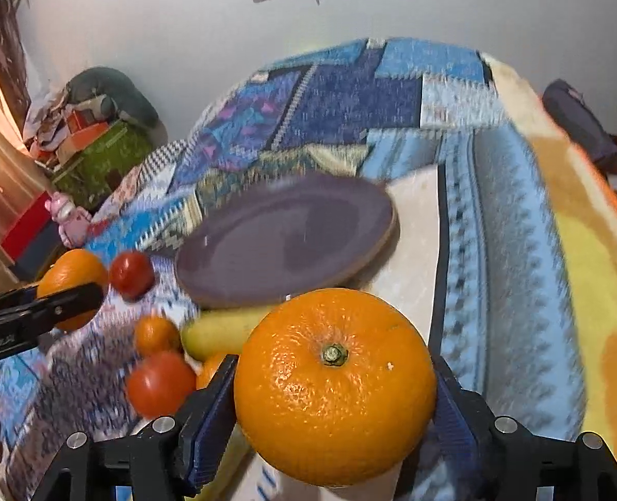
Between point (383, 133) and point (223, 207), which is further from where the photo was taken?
point (383, 133)

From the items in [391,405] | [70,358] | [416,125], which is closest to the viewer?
[391,405]

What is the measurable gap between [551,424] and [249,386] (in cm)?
13.6

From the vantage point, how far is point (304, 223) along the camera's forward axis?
0.947ft

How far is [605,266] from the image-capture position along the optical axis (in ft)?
0.461

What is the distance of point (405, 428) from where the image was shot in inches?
2.95

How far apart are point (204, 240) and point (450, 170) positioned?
23.4 centimetres

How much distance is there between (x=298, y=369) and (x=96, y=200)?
5.676 ft

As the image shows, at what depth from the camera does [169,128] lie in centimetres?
156.0

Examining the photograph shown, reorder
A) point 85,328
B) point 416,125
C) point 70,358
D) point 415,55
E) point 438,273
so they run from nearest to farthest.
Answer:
point 438,273, point 70,358, point 85,328, point 416,125, point 415,55

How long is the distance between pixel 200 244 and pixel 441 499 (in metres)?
0.280

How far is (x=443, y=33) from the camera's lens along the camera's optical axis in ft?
3.394

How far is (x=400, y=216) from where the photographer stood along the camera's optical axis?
25.2 cm

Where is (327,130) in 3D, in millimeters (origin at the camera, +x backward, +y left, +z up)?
(-434, -25, 171)

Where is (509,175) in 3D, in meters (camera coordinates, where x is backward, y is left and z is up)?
(-0.206, -0.153, 0.062)

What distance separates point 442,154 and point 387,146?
0.099m

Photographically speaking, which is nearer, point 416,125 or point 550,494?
point 550,494

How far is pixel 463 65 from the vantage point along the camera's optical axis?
1.444ft

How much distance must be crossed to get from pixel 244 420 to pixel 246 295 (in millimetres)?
145

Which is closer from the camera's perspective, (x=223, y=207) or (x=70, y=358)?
(x=70, y=358)

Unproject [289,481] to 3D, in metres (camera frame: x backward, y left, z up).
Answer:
(-0.127, 0.011, -0.112)

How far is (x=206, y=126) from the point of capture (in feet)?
1.835

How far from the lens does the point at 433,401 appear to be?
84 mm
